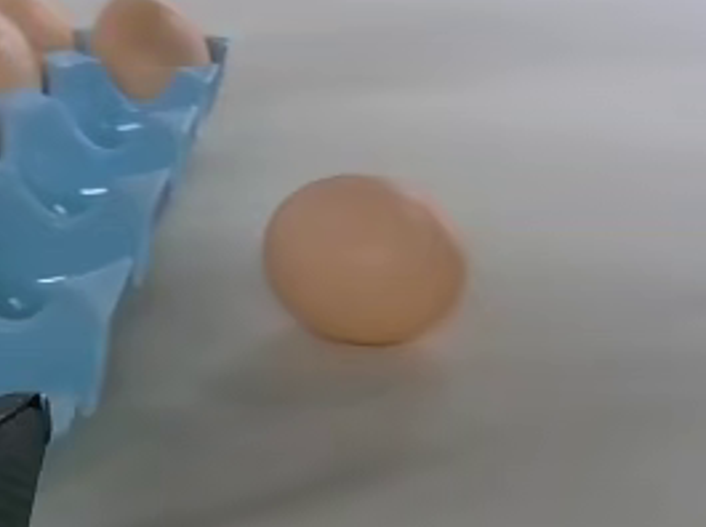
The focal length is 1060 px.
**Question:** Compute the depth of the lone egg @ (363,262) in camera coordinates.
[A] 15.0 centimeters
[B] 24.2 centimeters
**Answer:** B

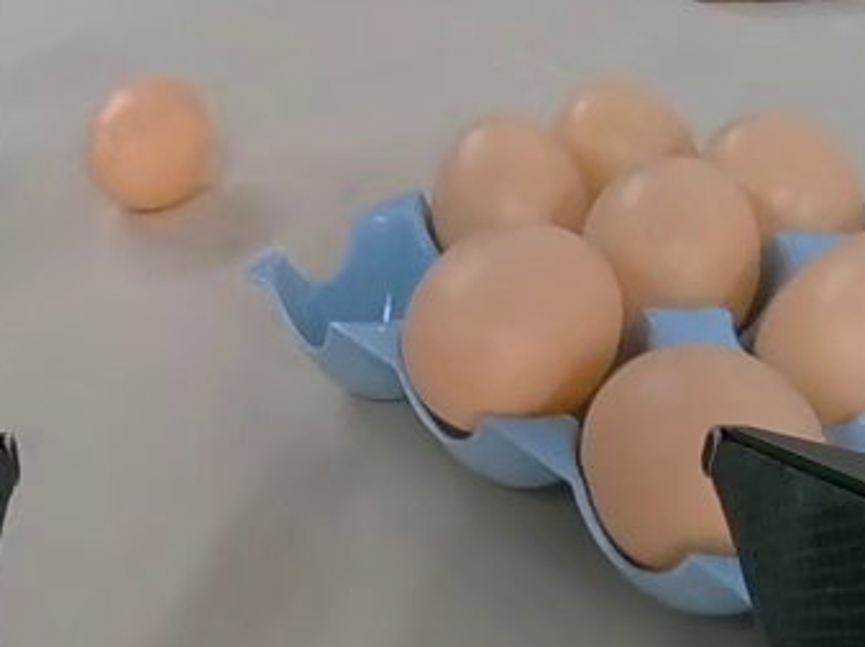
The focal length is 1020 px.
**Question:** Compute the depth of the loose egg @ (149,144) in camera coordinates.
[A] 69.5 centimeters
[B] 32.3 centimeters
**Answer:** B

